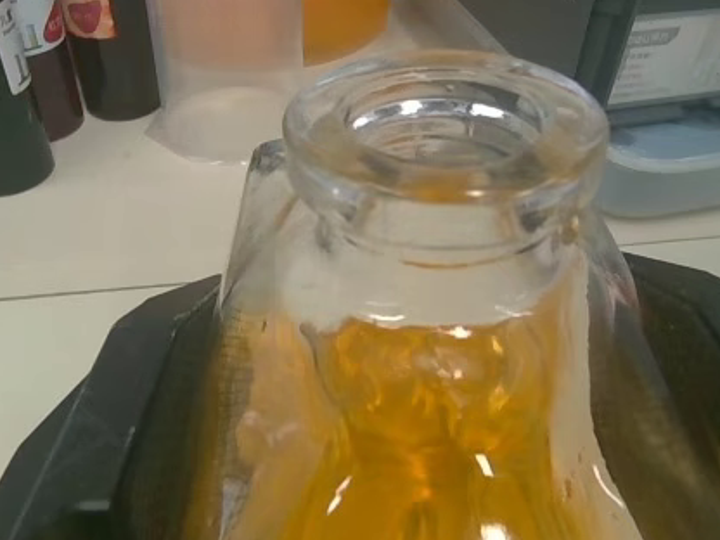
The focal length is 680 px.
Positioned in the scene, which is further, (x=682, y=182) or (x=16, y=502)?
(x=682, y=182)

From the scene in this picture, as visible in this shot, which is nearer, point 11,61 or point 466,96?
point 466,96

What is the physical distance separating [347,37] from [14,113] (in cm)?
19.0

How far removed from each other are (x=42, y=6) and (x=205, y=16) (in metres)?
0.071

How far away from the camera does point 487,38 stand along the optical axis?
0.329 m

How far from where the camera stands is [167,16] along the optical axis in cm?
26.9

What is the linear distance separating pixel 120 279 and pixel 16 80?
0.090 metres

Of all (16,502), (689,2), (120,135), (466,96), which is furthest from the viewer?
(120,135)

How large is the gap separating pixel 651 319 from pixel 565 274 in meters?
0.011

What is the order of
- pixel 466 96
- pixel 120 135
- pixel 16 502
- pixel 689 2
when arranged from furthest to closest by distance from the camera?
pixel 120 135, pixel 689 2, pixel 466 96, pixel 16 502

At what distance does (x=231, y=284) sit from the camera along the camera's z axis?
80 millimetres

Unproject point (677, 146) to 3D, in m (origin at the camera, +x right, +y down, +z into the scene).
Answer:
(0.126, -0.049, 0.269)

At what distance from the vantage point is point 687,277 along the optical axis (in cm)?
7.7

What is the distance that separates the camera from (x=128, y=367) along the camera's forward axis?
0.067 metres

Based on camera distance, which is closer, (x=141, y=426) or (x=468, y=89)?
(x=141, y=426)

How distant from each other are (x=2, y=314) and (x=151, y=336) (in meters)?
0.188

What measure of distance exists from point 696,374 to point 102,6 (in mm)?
288

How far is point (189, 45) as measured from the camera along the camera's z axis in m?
0.273

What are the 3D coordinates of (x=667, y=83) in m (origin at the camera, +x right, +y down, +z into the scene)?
(0.123, -0.074, 0.268)

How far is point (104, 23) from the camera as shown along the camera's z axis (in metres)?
0.290

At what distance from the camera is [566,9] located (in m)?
0.256

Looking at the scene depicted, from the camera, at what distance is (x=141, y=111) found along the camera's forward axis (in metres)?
0.322

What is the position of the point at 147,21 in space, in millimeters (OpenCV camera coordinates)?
(-95, -111, 297)
